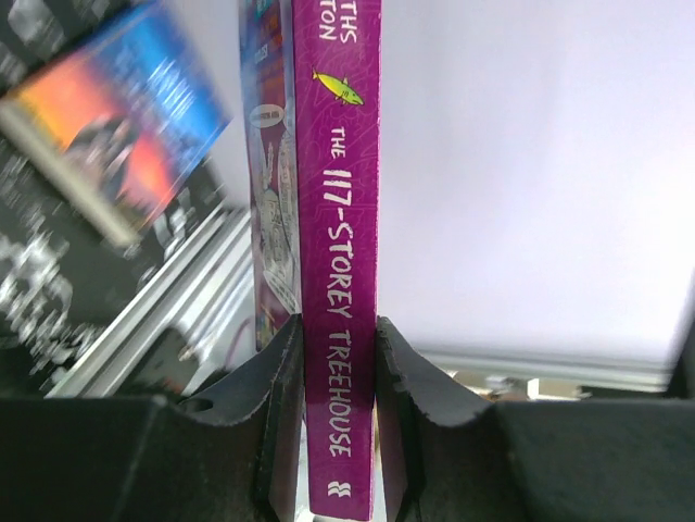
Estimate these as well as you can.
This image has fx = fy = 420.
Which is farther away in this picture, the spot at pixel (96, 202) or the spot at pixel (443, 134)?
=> spot at pixel (443, 134)
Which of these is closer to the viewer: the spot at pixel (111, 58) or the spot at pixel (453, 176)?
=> spot at pixel (111, 58)
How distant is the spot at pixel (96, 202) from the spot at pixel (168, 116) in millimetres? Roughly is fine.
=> 127
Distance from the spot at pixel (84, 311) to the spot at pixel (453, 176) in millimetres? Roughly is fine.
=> 415
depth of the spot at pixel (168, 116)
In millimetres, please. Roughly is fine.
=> 433
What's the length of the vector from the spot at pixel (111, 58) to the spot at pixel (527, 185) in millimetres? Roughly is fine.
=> 445
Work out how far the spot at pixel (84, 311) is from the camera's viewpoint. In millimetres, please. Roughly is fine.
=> 377
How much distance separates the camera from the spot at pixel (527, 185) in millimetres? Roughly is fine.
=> 492
